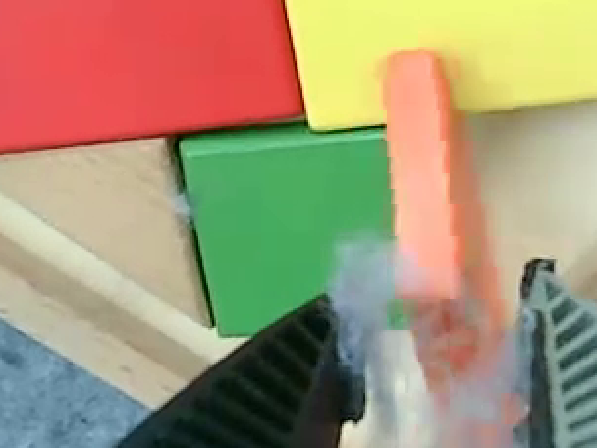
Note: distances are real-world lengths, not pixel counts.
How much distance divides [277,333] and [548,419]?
36 mm

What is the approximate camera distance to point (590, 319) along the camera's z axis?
110mm

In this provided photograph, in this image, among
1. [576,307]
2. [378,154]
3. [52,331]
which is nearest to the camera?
[576,307]

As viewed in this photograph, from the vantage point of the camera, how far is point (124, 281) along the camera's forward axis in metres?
0.157

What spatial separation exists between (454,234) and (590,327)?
2.1 centimetres

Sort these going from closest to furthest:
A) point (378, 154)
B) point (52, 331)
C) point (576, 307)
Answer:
point (576, 307)
point (378, 154)
point (52, 331)

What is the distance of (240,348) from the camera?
113mm

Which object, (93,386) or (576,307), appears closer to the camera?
(576,307)

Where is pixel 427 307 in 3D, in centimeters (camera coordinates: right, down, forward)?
(1.7, 1.1, 11.8)

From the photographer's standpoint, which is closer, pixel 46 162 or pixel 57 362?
pixel 46 162

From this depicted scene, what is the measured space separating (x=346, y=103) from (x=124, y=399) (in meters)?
0.076

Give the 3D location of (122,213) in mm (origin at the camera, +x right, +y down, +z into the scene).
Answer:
(-28, -2, 148)

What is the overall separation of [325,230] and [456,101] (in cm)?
3.0

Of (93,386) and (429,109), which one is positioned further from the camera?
(93,386)

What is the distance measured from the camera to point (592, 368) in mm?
102

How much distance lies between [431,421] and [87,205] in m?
0.064

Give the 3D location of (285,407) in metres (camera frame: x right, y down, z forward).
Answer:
(-0.001, 0.021, 0.107)

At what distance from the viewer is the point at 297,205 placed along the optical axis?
5.51 inches

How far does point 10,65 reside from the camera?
13.8 cm

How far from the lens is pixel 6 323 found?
170 mm

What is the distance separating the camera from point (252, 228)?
5.63 inches

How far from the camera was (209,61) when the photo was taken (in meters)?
0.132
